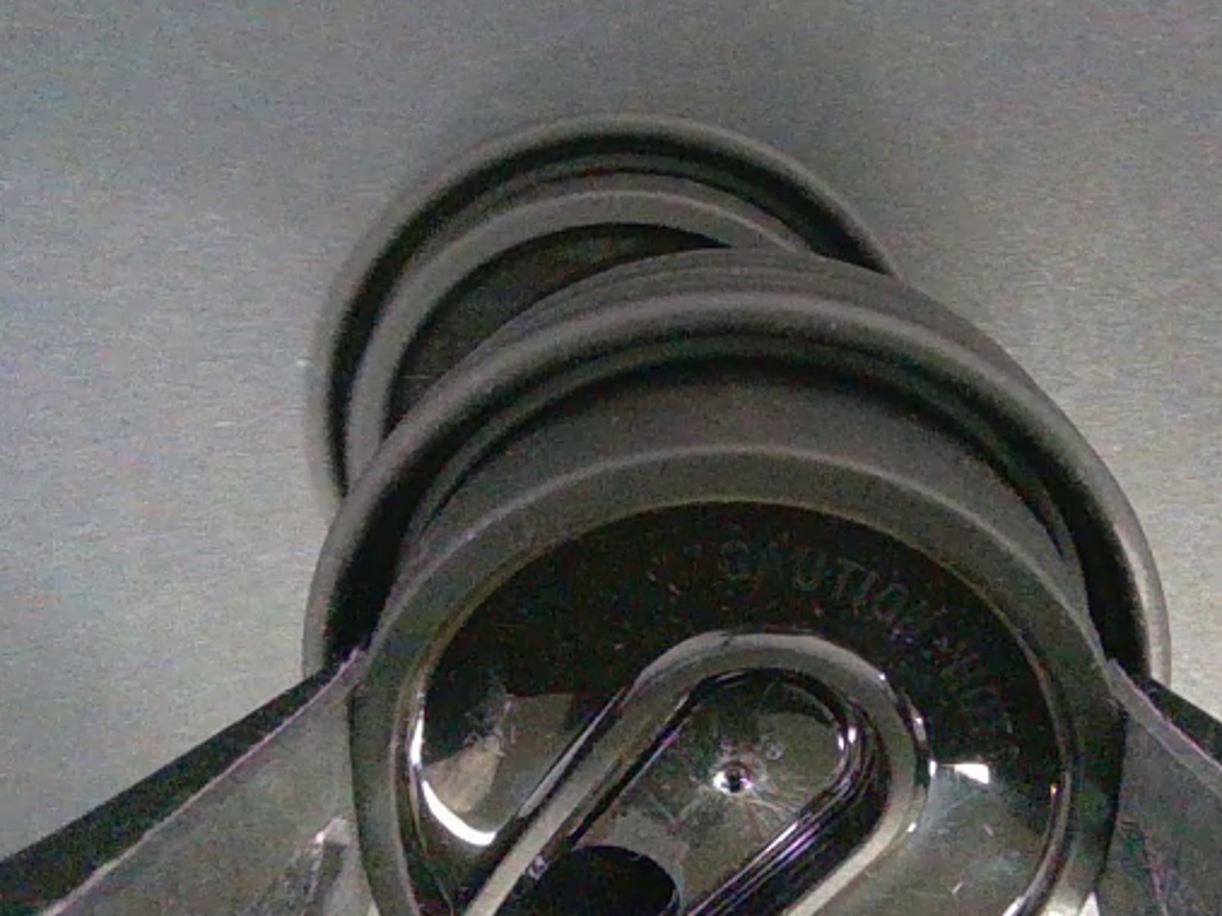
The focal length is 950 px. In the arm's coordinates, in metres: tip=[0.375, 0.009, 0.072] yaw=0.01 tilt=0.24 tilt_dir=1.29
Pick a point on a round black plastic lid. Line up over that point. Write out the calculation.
Round black plastic lid: at (753, 606)
Going straight down, the gripper lands at: (736, 722)
Gap right in the picture ~ 0.001 m
Gap up in the picture ~ 0.018 m
Picture right, in the arm's axes = (cos(yaw), sin(yaw)) = (cos(0.01), sin(0.01)) = (1.000, 0.010)
Picture up, in the arm's axes = (-sin(yaw), cos(yaw)) = (-0.010, 1.000)
Move = gap right * picture right + gap up * picture up = 0.001 * (1.000, 0.010) + 0.018 * (-0.010, 1.000) = (0.001, 0.018) m
New position = tip + move = (0.375, 0.009) + (0.001, 0.018) = (0.376, 0.027) m
Distance to move = sqrt(0.001**2 + 0.018**2) = 0.018 m
Lined up already (within 0.02 m)? 0.018 < 0.02, so yes
